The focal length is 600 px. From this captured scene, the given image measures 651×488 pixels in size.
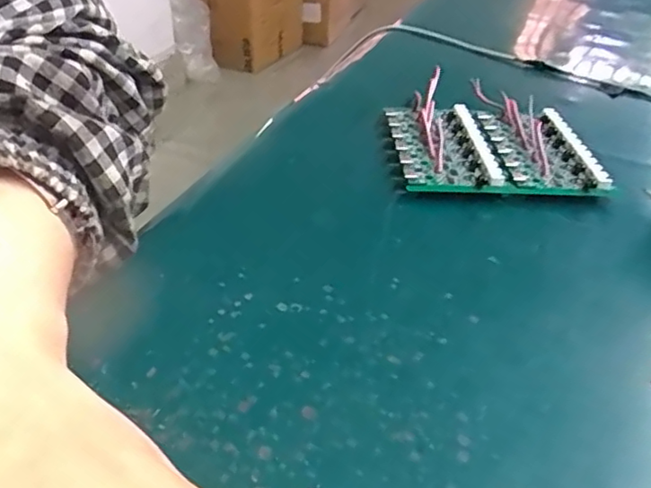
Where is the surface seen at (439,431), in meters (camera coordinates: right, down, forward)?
(0.041, 0.068, 0.219)

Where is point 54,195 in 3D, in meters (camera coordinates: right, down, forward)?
(-0.101, -0.018, 0.224)

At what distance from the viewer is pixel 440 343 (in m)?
0.254

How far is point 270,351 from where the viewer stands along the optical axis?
9.66 inches

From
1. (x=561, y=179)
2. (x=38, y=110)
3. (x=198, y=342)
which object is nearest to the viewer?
(x=38, y=110)

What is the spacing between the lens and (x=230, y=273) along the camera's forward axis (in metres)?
0.283

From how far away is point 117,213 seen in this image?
254 mm

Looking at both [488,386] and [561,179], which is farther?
[561,179]

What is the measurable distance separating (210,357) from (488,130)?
0.240m

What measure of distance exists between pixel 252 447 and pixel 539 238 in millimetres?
186

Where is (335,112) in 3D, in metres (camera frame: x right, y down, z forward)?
(0.007, -0.095, 0.436)

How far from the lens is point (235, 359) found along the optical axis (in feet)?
0.794

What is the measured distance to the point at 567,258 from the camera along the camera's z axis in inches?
11.78

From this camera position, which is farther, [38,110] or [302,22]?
[302,22]

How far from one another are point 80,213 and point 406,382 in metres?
0.143

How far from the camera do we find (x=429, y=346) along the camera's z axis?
25.3 cm

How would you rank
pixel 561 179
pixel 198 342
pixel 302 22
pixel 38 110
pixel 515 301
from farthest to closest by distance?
pixel 302 22 > pixel 561 179 > pixel 515 301 > pixel 198 342 > pixel 38 110

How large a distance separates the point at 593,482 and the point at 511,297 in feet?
0.301

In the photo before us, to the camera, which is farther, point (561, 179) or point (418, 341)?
point (561, 179)

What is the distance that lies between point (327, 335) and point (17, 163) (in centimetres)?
13.5

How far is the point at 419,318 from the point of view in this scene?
0.265 m

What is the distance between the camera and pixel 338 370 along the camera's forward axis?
239 millimetres

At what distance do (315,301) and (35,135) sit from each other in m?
0.133
